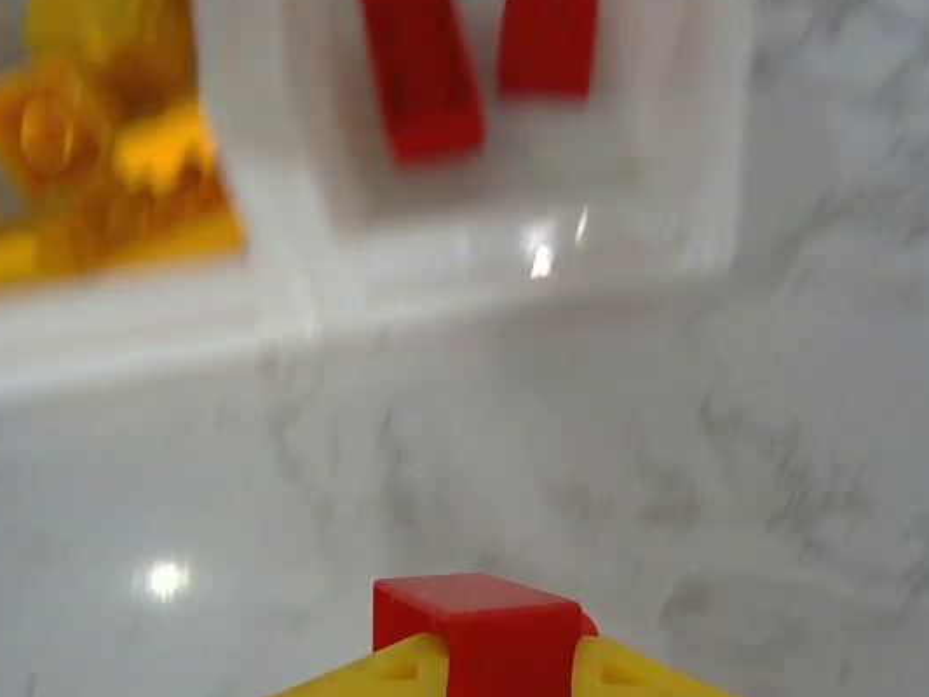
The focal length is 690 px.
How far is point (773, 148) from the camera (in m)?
0.235
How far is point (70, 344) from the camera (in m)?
0.195
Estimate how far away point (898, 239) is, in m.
0.225
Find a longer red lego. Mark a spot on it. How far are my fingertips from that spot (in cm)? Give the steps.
Where the fingertips would meet: pixel (509, 678), depth ≈ 9.3 cm
Longer red lego: pixel (433, 119), depth ≈ 21.9 cm
Forward = object depth − fingertip depth = 21.9 − 9.3 = 12.6 cm
Right of the fingertips ≈ -2.4 cm
Down from the fingertips ≈ -13.0 cm
Distance = √(forward² + right² + down²) = √(12.6² + (-2.4)² + (-13.0)²) = 18.3 cm
